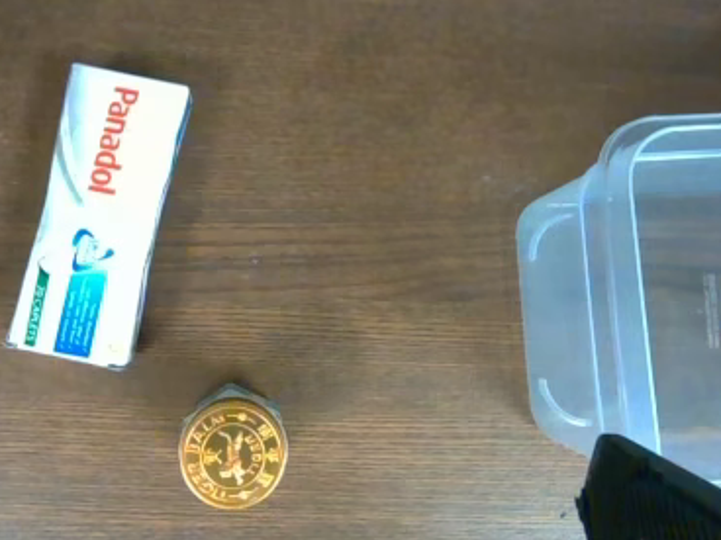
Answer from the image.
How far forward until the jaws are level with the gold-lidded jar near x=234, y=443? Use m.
0.104 m

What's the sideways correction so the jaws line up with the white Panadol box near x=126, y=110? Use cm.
left by 6.5 cm

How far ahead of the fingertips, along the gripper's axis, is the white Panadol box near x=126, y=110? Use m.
0.194 m

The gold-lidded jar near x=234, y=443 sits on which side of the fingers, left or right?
left

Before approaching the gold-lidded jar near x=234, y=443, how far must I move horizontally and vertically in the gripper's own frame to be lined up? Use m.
left by 0.017 m, down by 0.092 m

